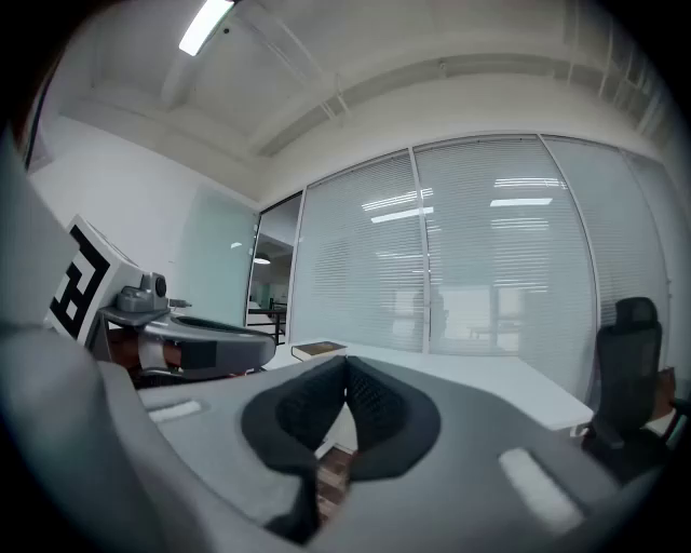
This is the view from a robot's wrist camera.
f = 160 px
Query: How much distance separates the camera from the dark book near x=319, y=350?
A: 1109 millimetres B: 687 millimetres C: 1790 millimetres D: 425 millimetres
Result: B
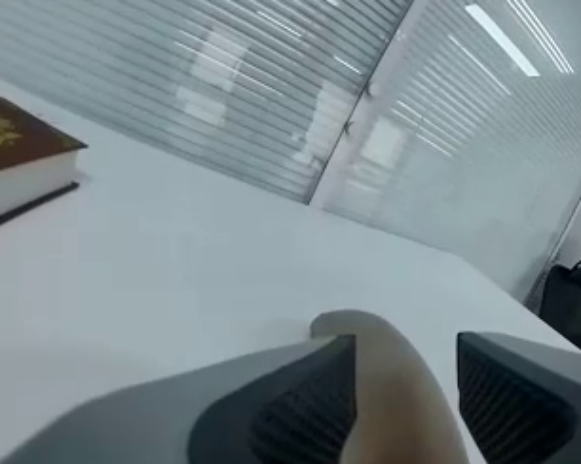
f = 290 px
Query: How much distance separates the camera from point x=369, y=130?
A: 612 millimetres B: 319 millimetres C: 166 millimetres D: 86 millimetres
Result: A
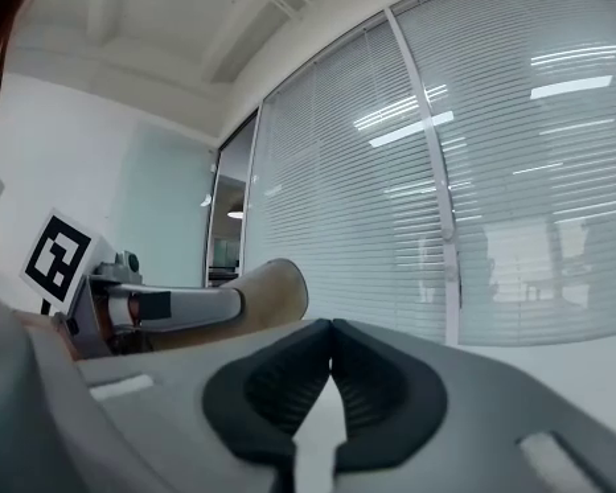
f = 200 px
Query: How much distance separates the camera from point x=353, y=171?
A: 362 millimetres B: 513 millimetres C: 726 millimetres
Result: C
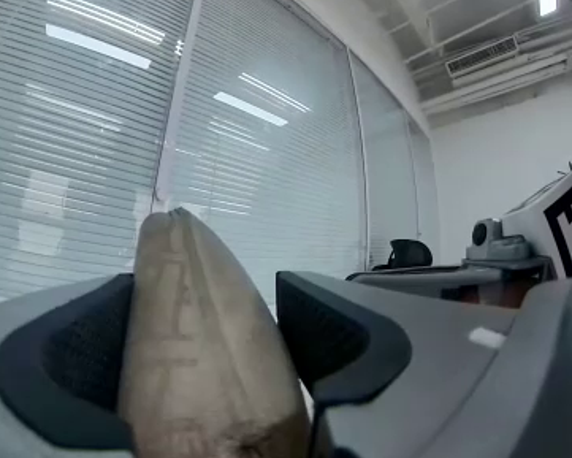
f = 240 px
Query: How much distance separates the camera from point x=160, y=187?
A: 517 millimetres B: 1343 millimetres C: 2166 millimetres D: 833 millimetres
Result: A
